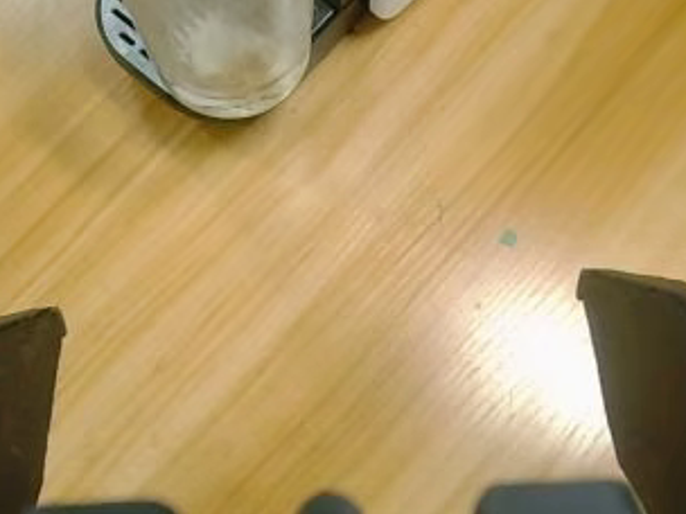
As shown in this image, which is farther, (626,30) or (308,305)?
(626,30)

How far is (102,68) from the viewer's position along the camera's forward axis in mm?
311

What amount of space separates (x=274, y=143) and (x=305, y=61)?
0.126ft

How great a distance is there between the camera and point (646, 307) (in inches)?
4.06

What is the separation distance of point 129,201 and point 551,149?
187mm

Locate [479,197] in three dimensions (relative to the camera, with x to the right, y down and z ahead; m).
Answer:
(0.060, -0.025, 0.304)

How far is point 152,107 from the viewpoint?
0.31m

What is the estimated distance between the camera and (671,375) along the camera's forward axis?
95mm

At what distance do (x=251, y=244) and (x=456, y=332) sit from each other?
95 mm

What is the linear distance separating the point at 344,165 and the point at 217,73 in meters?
0.07

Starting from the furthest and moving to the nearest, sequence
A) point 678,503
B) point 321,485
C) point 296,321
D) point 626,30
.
point 626,30 → point 296,321 → point 321,485 → point 678,503

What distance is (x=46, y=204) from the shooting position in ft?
0.95

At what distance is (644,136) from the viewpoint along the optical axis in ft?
1.04

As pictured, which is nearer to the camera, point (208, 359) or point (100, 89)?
point (208, 359)

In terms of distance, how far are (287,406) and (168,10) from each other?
149 millimetres

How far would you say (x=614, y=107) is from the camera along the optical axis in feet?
1.06

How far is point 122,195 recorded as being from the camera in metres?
0.29

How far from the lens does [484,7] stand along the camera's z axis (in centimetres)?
33.4

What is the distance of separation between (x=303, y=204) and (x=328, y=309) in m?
0.05

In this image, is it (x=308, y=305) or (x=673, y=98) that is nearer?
(x=308, y=305)

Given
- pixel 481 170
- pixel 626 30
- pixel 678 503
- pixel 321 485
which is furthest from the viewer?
pixel 626 30

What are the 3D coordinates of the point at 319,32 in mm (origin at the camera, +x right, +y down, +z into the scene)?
(-10, -92, 296)

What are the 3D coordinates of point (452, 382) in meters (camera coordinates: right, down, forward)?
(0.046, 0.052, 0.277)
